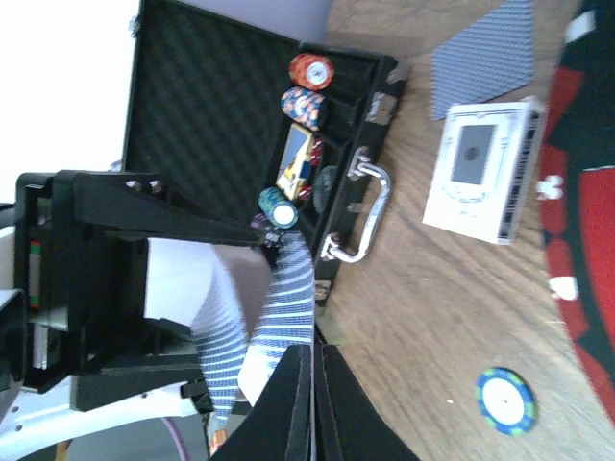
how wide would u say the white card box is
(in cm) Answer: 6.8 cm
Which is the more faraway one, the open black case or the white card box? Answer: the open black case
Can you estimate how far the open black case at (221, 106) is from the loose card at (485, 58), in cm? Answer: 36.5 cm
